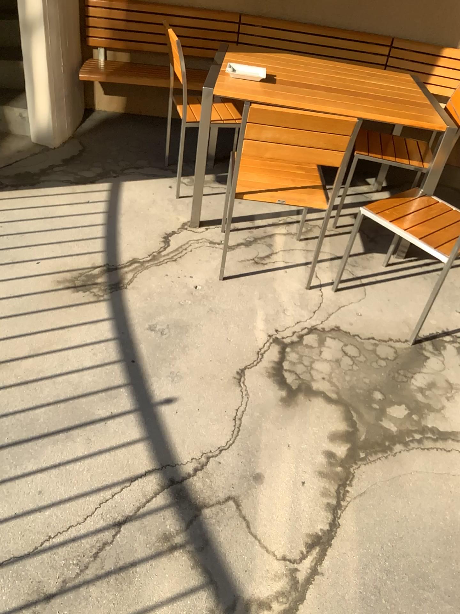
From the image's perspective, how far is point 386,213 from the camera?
7.50 feet

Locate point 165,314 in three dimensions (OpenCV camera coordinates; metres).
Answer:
(-0.29, 0.04, 2.23)

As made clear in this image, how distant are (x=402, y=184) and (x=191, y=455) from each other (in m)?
2.65

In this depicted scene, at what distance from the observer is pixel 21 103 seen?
3656 millimetres

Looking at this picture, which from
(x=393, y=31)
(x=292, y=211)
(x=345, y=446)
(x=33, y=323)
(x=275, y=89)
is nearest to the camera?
(x=345, y=446)

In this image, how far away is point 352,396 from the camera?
201 centimetres

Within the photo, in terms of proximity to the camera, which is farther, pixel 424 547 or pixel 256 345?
pixel 256 345

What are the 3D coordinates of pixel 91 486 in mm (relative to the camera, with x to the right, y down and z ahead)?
(-428, 554, 1568)

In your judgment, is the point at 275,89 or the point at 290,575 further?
the point at 275,89

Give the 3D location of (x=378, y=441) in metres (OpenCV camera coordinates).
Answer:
(0.53, 0.49, 1.86)

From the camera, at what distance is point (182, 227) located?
2.82 metres

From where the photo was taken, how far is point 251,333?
222cm

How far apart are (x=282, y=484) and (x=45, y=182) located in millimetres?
2250

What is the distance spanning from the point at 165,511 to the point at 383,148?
96.9 inches

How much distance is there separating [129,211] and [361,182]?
1.58 metres

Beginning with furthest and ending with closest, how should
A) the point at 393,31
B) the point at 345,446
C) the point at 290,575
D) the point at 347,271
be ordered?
the point at 393,31 > the point at 347,271 > the point at 345,446 > the point at 290,575

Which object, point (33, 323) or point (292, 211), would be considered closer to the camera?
point (33, 323)

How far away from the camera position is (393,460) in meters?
1.80

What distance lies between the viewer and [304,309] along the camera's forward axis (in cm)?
240

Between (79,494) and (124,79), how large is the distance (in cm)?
302

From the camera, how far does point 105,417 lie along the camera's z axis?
1.78 m

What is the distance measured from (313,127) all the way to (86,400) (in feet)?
4.36

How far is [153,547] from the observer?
4.77 ft
